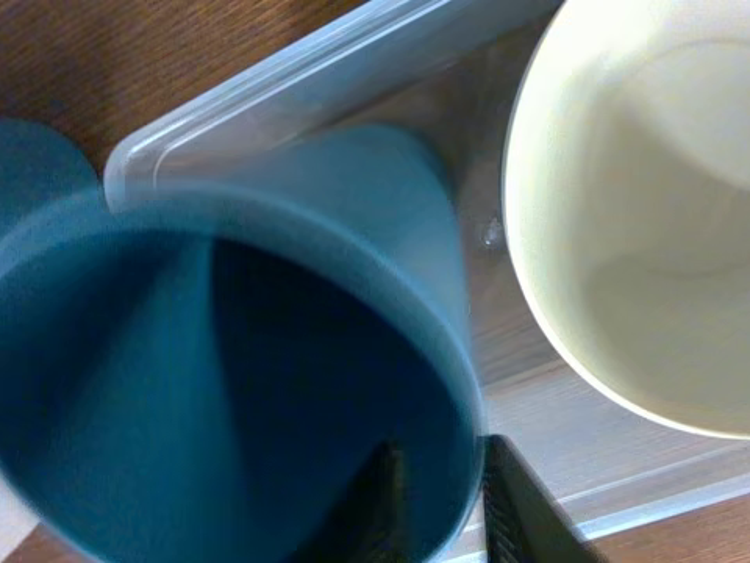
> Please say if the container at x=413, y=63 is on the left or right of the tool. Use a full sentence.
To line up with the container at x=413, y=63, the gripper must shift left.
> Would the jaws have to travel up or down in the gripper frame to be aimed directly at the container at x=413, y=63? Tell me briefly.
It's up in the gripper's frame.
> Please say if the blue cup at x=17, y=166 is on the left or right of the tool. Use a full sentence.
To line up with the blue cup at x=17, y=166, the gripper must shift left.
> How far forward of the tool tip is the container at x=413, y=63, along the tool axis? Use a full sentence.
The axial distance from the jaws to the container at x=413, y=63 is 169 mm.
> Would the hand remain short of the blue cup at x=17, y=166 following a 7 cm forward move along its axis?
Yep
